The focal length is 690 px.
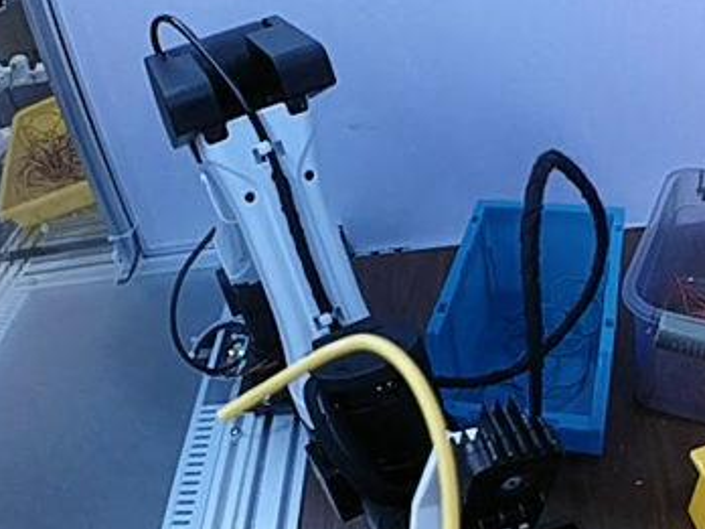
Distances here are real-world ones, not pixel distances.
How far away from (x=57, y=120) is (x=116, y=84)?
0.399 meters

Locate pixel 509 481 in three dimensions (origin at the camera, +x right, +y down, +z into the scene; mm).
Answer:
(51, 72, 216)

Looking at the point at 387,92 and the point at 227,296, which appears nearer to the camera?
the point at 227,296

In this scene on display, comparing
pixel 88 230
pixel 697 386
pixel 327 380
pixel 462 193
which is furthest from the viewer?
pixel 88 230

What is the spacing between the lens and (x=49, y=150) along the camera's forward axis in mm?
1092

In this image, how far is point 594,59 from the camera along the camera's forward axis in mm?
739

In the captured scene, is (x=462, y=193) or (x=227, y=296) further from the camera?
(x=462, y=193)

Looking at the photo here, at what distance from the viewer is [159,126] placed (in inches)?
32.53

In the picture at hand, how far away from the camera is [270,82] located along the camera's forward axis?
1.228 ft

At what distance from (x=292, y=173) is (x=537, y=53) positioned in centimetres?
49.5

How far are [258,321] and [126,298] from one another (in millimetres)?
271

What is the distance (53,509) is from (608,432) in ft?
1.753

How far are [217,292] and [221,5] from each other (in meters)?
0.343

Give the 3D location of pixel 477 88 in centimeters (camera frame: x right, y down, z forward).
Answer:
(14.3, -20.6, 77.6)

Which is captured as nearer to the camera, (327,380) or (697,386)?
(327,380)

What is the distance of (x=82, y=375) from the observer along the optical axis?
0.760 m

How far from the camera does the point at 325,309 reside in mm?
374

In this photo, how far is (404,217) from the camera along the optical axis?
2.913ft

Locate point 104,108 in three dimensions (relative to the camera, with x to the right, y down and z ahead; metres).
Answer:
(-0.313, -0.196, 0.815)

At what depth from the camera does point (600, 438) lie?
51.6 centimetres

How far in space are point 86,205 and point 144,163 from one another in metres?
0.251

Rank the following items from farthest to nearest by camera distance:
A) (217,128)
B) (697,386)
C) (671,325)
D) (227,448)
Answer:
(227,448) → (697,386) → (671,325) → (217,128)

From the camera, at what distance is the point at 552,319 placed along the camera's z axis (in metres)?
0.695
